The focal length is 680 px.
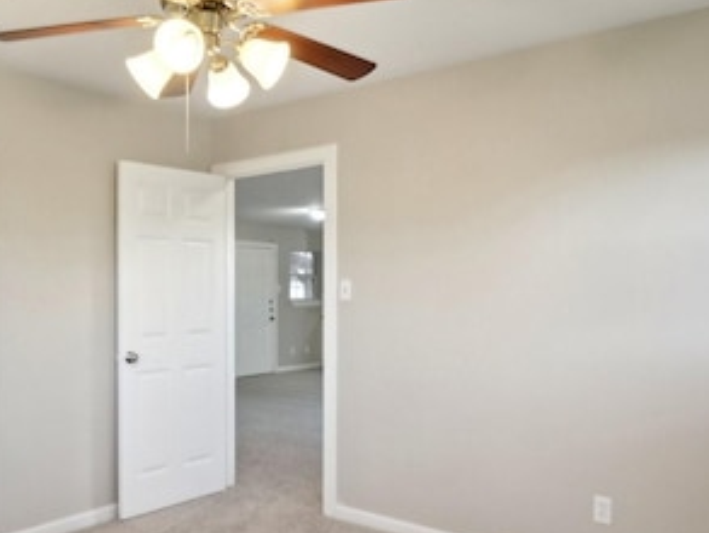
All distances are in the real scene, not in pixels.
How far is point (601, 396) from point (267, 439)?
327cm

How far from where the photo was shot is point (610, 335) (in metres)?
3.12

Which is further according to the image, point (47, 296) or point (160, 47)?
point (47, 296)

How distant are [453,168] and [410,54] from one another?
1.93ft

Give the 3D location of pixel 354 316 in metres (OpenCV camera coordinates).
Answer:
(-0.02, 0.28, 3.81)

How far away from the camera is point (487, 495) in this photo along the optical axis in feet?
11.1

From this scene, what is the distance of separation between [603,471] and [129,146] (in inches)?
116

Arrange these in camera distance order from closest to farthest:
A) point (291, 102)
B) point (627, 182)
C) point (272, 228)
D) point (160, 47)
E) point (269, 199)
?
point (160, 47), point (627, 182), point (291, 102), point (269, 199), point (272, 228)

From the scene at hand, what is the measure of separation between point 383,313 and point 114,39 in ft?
6.21

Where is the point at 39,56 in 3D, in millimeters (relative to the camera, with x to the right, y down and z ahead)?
(-1481, -978, 3092)

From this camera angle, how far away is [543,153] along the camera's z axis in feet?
10.8

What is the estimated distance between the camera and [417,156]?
3646 millimetres

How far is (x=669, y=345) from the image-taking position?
2979 mm

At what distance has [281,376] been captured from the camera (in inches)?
381

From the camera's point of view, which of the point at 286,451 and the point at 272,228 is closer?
the point at 286,451

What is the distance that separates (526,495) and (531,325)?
31.2 inches

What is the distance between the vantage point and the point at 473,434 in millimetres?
3440

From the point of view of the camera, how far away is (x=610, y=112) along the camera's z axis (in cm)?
315

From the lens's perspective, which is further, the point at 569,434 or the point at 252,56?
the point at 569,434

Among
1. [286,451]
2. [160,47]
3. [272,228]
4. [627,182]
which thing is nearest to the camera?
[160,47]

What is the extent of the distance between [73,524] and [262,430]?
2721mm

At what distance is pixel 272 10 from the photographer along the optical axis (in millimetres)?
1854

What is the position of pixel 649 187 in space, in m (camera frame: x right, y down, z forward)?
(1.18, -0.31, 3.04)
